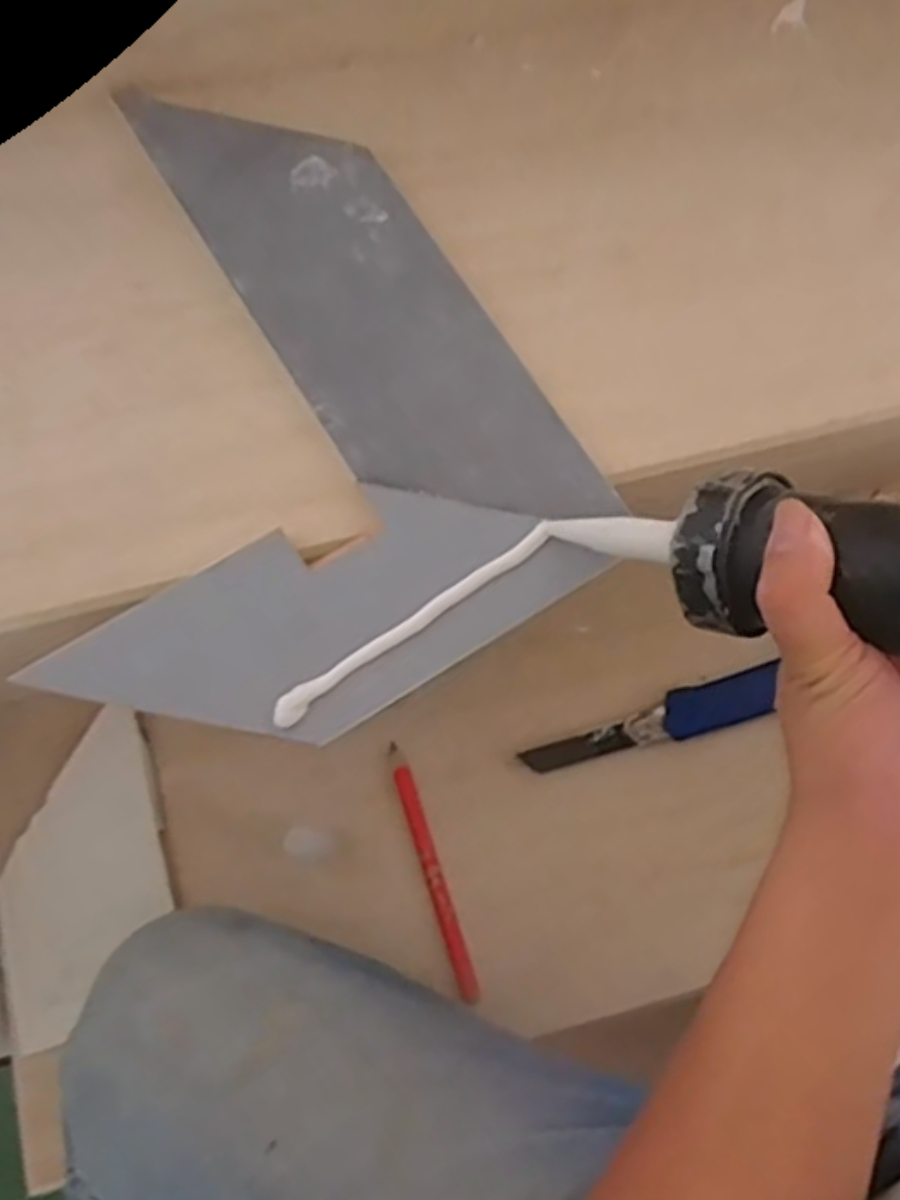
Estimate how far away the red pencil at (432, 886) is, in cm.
59.5
